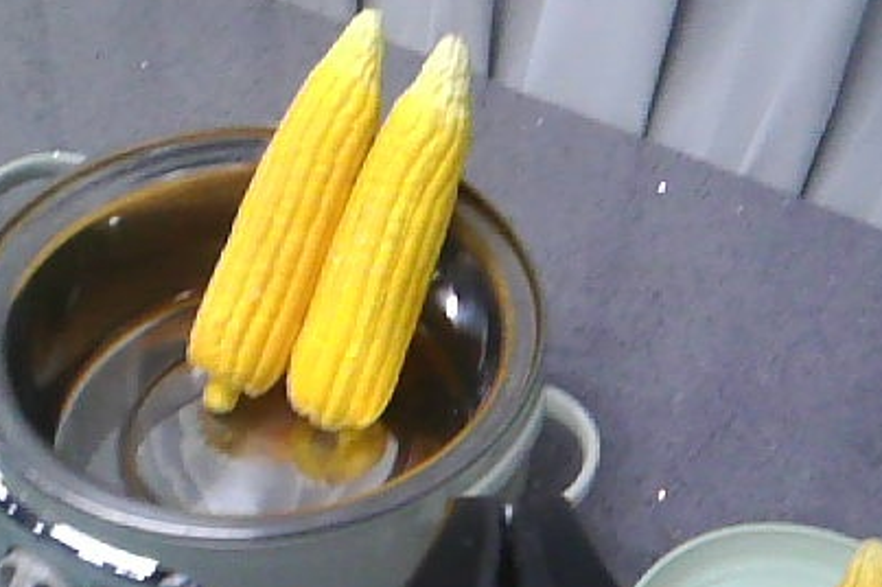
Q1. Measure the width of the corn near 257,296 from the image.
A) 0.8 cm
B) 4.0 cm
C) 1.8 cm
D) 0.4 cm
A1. B

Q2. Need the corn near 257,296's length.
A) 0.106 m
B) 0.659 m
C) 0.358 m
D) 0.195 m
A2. D

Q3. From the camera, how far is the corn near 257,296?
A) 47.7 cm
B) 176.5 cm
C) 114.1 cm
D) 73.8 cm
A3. A

